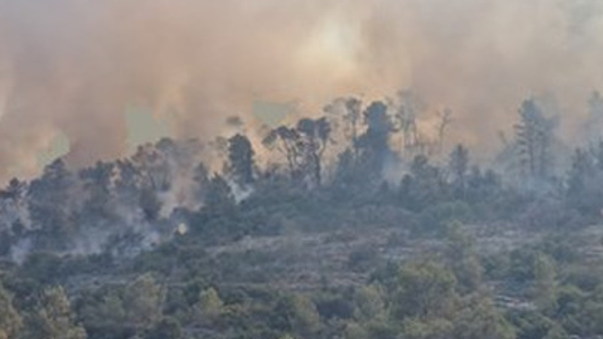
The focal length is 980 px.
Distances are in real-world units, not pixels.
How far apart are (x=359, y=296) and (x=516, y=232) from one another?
14118mm

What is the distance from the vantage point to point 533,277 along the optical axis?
1821 inches

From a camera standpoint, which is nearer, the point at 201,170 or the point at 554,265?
the point at 554,265

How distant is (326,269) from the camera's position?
178ft

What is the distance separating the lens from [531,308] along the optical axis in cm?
4208

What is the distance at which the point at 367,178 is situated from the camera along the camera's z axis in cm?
6850

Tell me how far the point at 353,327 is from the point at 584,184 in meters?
23.8

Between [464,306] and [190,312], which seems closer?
[464,306]

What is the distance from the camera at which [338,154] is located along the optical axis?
235 ft

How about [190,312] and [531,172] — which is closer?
[190,312]

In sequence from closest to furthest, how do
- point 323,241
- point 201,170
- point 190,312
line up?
point 190,312
point 323,241
point 201,170

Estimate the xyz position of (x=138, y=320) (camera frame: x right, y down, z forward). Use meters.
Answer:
(-8.23, 7.63, 48.97)

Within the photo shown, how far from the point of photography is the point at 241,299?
49.5 metres

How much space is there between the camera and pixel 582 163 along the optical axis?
5917cm

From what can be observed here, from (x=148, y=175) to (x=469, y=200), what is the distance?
79.2ft

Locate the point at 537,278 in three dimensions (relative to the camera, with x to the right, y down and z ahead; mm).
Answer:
(10412, 4869, 44636)

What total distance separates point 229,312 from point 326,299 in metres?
4.65

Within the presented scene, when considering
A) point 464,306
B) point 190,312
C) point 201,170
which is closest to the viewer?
point 464,306

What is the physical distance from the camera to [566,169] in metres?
60.9

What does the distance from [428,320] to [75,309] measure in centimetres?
2236

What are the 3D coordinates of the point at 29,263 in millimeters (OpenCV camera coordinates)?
(-17893, 6199, 63308)

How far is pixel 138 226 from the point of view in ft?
227

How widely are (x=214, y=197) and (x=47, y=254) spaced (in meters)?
12.4
